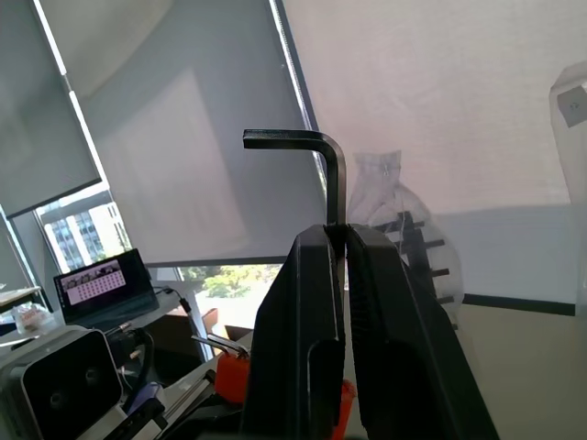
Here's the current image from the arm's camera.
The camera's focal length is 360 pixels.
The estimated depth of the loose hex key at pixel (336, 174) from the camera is 11 cm.
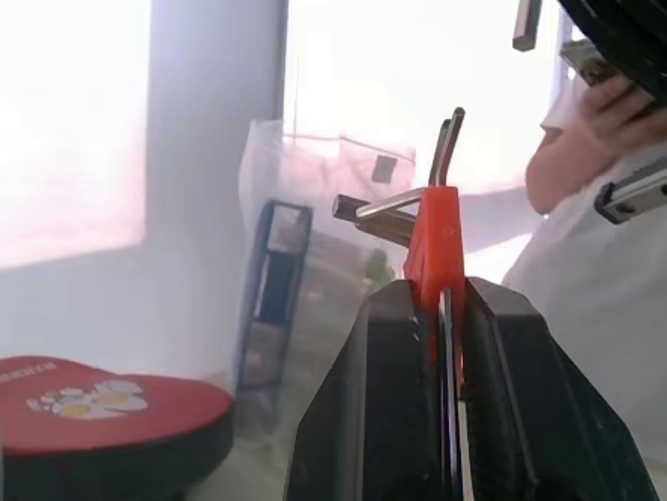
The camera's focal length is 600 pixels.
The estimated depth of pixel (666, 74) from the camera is 14 cm.
